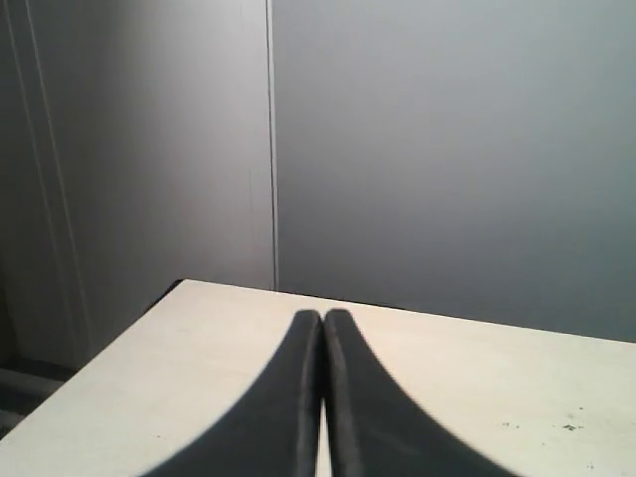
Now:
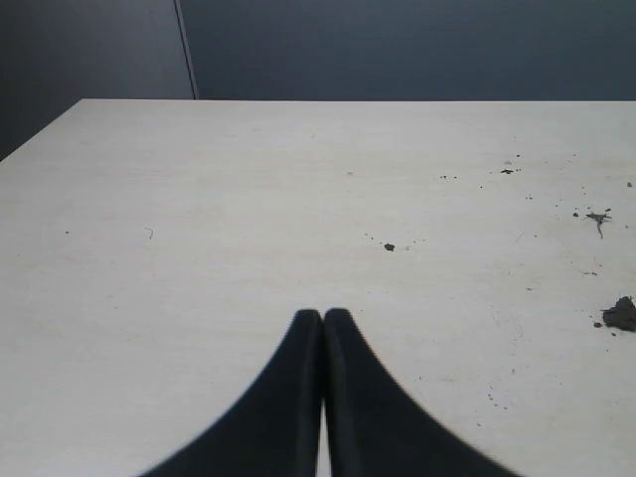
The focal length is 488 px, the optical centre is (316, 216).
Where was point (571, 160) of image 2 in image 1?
[634, 422]
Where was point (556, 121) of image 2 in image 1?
[619, 369]
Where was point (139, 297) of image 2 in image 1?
out of view
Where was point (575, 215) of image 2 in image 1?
out of view
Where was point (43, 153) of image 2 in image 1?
[145, 338]
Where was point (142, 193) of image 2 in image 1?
[225, 399]
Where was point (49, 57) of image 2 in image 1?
[159, 227]
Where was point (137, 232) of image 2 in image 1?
hidden
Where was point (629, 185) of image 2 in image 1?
out of view
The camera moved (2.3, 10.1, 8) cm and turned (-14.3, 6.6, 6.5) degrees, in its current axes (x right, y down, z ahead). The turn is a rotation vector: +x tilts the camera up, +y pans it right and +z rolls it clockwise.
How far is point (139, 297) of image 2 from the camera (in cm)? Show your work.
In image 1: out of view, so can't triangulate
Depth by eye: about 36.9 cm
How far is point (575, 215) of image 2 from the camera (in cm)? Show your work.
In image 1: out of view, so can't triangulate
Depth by eye: about 43.3 cm
